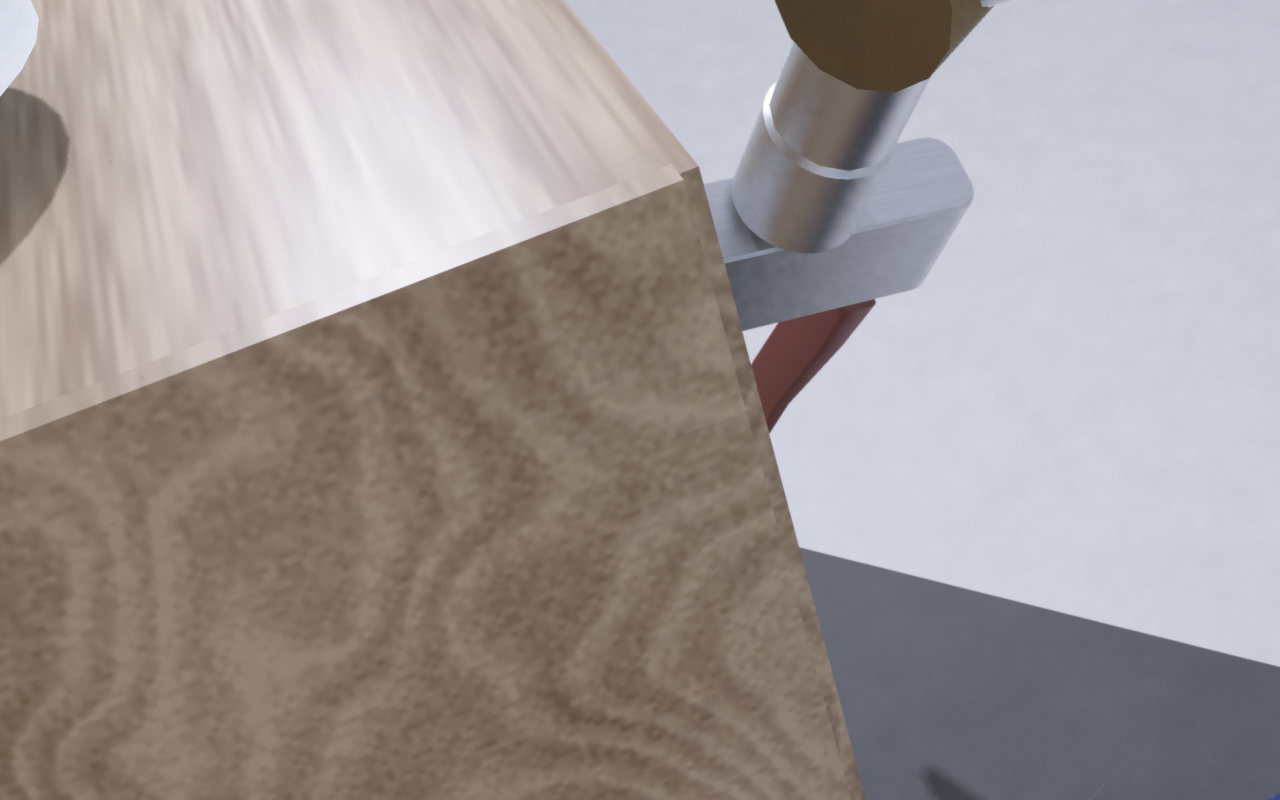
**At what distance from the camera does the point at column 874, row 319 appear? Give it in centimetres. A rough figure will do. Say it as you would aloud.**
two hundred thirty centimetres

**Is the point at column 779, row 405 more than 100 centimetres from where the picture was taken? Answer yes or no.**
no

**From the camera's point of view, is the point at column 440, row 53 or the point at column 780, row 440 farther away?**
the point at column 780, row 440

